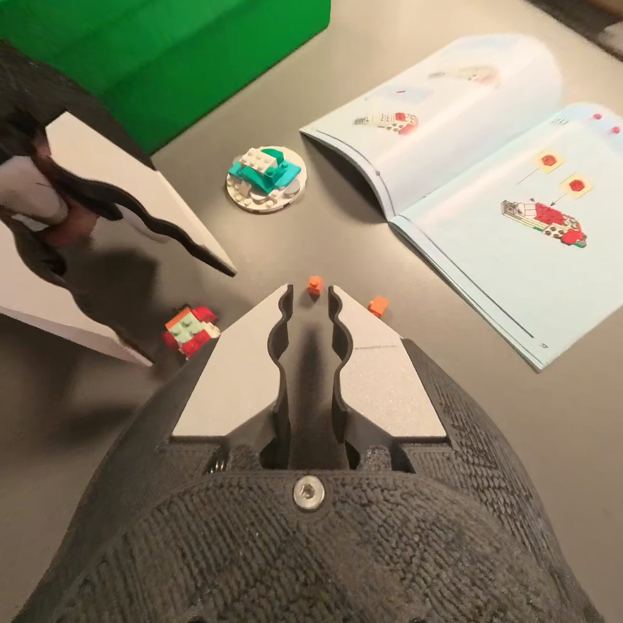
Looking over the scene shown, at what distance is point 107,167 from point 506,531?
18.9 centimetres

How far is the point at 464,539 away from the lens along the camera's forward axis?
4.4cm

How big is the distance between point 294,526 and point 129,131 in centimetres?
27.8

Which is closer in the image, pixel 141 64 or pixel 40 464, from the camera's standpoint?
pixel 40 464

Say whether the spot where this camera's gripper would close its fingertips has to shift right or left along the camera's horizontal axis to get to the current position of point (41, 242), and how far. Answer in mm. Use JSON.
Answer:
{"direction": "left", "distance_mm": 136}

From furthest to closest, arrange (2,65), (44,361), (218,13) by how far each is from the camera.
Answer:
(218,13) → (44,361) → (2,65)

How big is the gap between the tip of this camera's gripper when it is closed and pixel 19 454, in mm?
197

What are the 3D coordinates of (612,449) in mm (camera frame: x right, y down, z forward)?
(148, 68, 129)

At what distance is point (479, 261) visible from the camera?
6.60 inches

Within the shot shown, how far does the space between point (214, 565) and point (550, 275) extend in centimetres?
21.1

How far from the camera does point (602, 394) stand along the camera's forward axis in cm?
13.8

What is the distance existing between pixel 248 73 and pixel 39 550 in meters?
0.372

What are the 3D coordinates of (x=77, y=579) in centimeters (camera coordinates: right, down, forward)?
(-3.9, 4.4, 4.3)

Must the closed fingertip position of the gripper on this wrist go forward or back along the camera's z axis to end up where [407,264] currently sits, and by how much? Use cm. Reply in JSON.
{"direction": "forward", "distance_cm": 2.0}

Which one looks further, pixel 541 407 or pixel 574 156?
pixel 574 156

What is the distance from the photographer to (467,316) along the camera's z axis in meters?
0.158

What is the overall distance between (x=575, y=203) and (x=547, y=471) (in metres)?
0.168

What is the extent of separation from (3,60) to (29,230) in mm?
69

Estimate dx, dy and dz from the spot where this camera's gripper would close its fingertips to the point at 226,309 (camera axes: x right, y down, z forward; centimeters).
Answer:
(-5.6, 1.2, 2.1)

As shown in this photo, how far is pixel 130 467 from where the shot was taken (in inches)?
2.28

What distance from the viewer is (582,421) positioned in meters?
0.134

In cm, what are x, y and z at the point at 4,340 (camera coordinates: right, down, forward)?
(-21.2, 2.0, 18.1)

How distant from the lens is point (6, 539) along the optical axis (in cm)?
13.9

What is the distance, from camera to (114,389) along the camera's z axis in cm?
16.2

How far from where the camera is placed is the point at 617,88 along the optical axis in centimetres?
20.9

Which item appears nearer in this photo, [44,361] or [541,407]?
[541,407]

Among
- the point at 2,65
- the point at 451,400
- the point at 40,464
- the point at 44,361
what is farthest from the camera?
the point at 44,361
